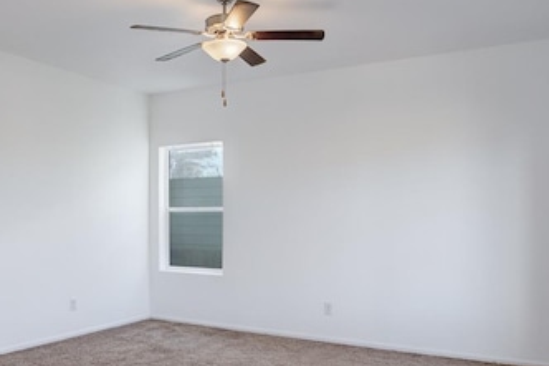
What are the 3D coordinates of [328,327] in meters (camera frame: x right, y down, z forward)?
(0.50, 1.39, 5.25)

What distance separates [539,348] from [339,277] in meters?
1.67

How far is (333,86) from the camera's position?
5.36m

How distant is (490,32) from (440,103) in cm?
71

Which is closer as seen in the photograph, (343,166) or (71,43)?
(71,43)

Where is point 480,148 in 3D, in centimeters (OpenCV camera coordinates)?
(167, -27, 482)

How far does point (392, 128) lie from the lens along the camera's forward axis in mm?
5122

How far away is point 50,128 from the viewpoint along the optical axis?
16.2ft

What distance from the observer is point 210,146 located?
6.04m

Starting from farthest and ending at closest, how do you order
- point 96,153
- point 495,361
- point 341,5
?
point 96,153
point 495,361
point 341,5

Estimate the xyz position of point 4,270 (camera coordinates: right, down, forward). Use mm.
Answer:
(-2341, 755, 4406)

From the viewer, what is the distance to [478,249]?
15.7 feet

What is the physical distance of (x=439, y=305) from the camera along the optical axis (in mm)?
4868

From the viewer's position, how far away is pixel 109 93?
568 cm

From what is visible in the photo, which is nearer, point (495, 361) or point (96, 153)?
point (495, 361)

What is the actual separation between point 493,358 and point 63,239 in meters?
3.93

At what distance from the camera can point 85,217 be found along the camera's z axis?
5276 mm

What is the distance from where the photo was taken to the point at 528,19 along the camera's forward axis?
166 inches

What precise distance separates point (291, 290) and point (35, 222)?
255 centimetres

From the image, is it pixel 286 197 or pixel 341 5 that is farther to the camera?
pixel 286 197

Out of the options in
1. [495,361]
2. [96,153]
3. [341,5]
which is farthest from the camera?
[96,153]

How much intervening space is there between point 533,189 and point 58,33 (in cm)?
392

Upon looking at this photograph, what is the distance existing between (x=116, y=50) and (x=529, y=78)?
334cm
